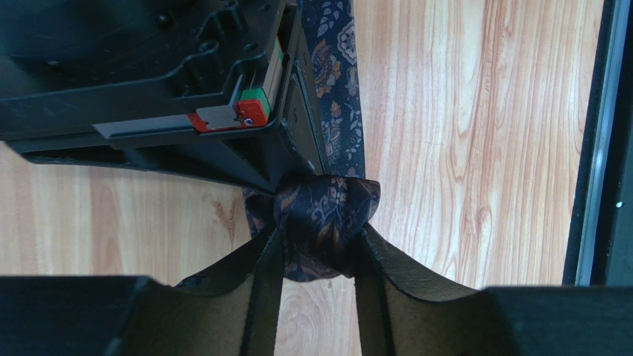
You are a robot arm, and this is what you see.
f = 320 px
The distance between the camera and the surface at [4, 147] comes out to 159 mm.
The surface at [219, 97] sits 71 mm from the camera.
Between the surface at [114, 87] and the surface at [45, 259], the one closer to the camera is the surface at [114, 87].
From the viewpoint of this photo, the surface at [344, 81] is 153 mm away.
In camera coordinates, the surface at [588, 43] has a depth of 180 mm.
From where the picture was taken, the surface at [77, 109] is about 75 mm away.
